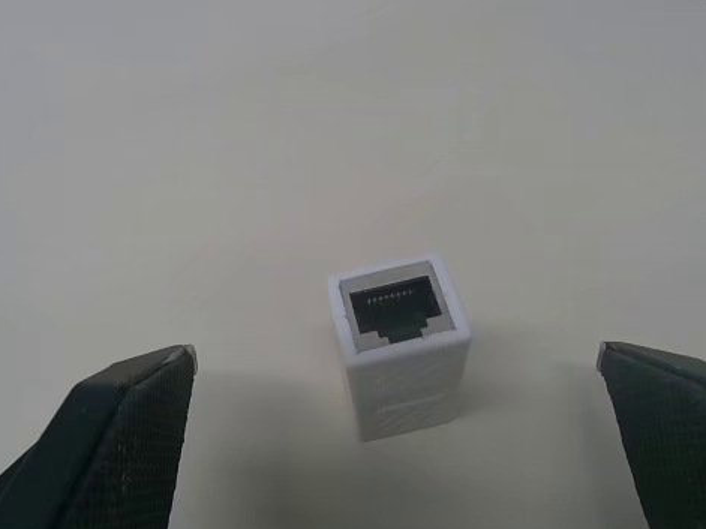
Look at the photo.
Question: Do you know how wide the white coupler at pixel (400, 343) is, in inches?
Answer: 0.8

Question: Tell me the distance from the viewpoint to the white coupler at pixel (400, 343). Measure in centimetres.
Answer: 9.3

